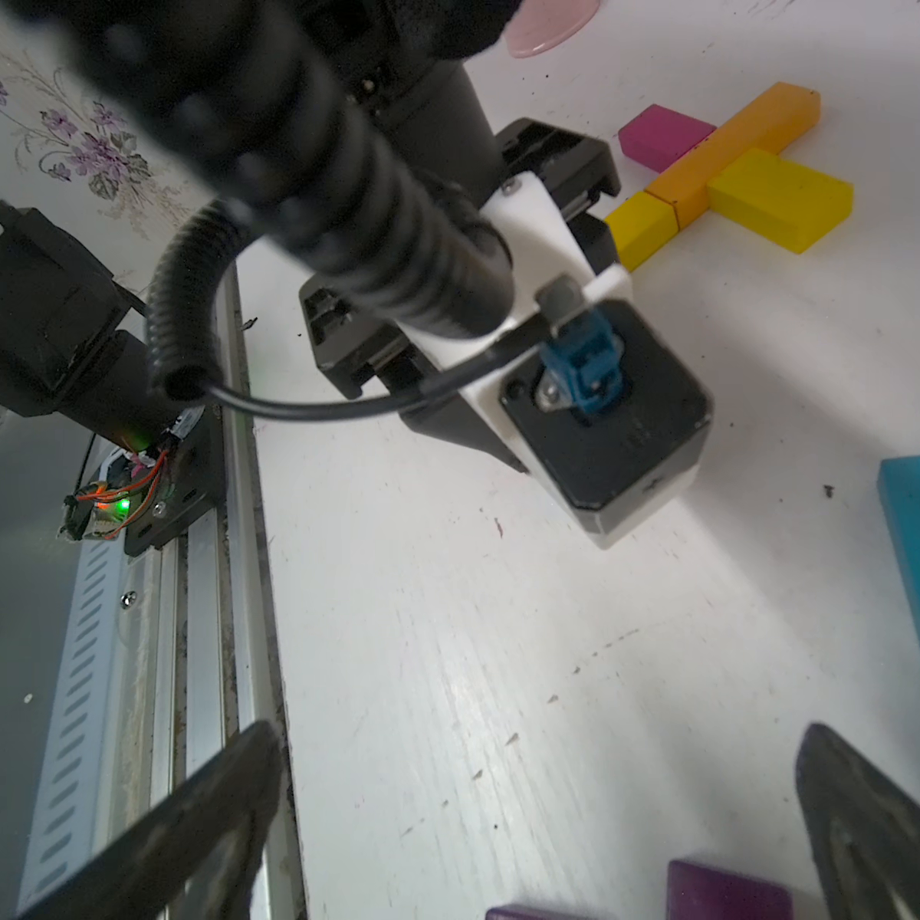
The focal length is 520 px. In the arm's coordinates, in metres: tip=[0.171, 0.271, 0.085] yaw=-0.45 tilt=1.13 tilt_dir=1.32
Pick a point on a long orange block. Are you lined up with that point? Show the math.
Long orange block: at (734, 143)
Where the gripper would land if it went straight down: (632, 793)
Gap right in the picture: about 0.089 m
Gap up in the picture: about 0.265 m
Picture right, in the arm's axes = (cos(yaw), sin(yaw)) = (cos(-0.45), sin(-0.45)) = (0.900, -0.435)
Picture up, in the arm's axes = (-sin(yaw), cos(yaw)) = (0.435, 0.900)
Move = gap right * picture right + gap up * picture up = 0.089 * (0.900, -0.435) + 0.265 * (0.435, 0.900) = (0.195, 0.200) m
Goal = tip + move = (0.171, 0.271) + (0.195, 0.200) = (0.366, 0.471) m
Length of the move = sqrt(0.195^2 + 0.200^2) = 0.279 m
Lined up (within 0.02 m)? 0.279 >= 0.02, so no
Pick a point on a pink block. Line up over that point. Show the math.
Pink block: at (665, 134)
Where the gripper would land if it went straight down: (632, 793)
Gap right in the picture: about 0.060 m
Gap up in the picture: about 0.302 m
Picture right, in the arm's axes = (cos(yaw), sin(yaw)) = (cos(-0.45), sin(-0.45)) = (0.900, -0.435)
Picture up, in the arm's axes = (-sin(yaw), cos(yaw)) = (0.435, 0.900)
Move = gap right * picture right + gap up * picture up = 0.060 * (0.900, -0.435) + 0.302 * (0.435, 0.900) = (0.185, 0.246) m
Goal = tip + move = (0.171, 0.271) + (0.185, 0.246) = (0.356, 0.517) m
Length of the move = sqrt(0.185^2 + 0.246^2) = 0.308 m
Lined up already (within 0.02 m)? 0.308 >= 0.02, so no
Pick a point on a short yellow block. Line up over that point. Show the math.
Short yellow block: at (643, 228)
Where the gripper would land if it went straight down: (632, 793)
Gap right in the picture: about 0.038 m
Gap up in the picture: about 0.228 m
Picture right, in the arm's axes = (cos(yaw), sin(yaw)) = (cos(-0.45), sin(-0.45)) = (0.900, -0.435)
Picture up, in the arm's axes = (-sin(yaw), cos(yaw)) = (0.435, 0.900)
Move = gap right * picture right + gap up * picture up = 0.038 * (0.900, -0.435) + 0.228 * (0.435, 0.900) = (0.133, 0.189) m
Goal = tip + move = (0.171, 0.271) + (0.133, 0.189) = (0.304, 0.460) m
Length of the move = sqrt(0.133^2 + 0.189^2) = 0.231 m
Lined up already (within 0.02 m)? 0.231 >= 0.02, so no
